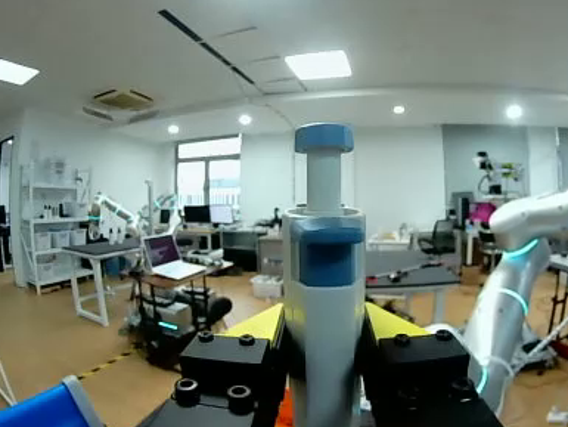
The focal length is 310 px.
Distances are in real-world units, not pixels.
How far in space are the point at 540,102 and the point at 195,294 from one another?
16.186 feet

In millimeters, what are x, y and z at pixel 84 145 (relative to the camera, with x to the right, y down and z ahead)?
(-3273, -1011, 4265)

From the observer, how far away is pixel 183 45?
2450mm

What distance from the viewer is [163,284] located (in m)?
1.87

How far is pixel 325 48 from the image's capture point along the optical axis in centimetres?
261.5

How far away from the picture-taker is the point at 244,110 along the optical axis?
426.5 centimetres

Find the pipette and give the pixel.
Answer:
(323, 306)

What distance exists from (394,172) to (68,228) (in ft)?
17.57

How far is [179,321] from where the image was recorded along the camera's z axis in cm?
252.9

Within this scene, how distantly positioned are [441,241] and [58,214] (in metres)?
5.82

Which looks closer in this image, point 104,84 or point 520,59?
point 520,59

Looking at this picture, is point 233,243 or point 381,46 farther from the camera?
point 233,243

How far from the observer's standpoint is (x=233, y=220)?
5737 mm

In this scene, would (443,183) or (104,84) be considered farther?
(443,183)

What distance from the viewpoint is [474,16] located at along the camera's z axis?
1754mm

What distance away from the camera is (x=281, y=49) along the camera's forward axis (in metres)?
2.67

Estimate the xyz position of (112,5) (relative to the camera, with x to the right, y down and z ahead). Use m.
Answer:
(-1.322, -1.463, 1.668)

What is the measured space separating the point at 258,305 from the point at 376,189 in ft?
9.06
